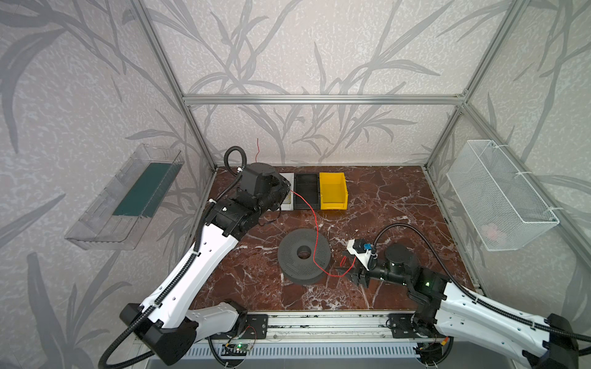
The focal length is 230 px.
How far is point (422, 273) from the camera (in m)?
0.595
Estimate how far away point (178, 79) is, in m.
0.907
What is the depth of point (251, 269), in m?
0.879
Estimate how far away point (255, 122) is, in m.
1.076
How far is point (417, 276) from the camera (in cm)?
60.1
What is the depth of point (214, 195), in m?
1.114
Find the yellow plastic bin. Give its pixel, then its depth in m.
(332, 186), 1.140 m
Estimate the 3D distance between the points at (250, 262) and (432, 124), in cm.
104.0
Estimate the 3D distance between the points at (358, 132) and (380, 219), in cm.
43.9
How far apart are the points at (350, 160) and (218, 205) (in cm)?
90.6
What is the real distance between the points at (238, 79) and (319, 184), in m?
0.561
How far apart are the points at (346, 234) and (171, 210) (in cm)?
73.0
